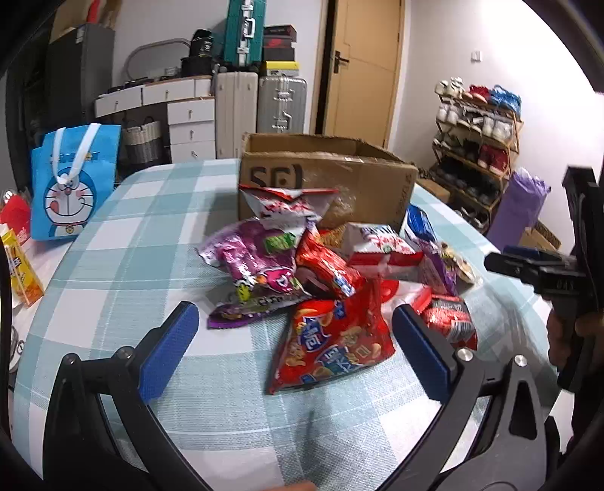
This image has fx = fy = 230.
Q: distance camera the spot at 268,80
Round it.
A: 53 inches
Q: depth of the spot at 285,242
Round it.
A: 7 inches
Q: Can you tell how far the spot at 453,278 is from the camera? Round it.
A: 7 inches
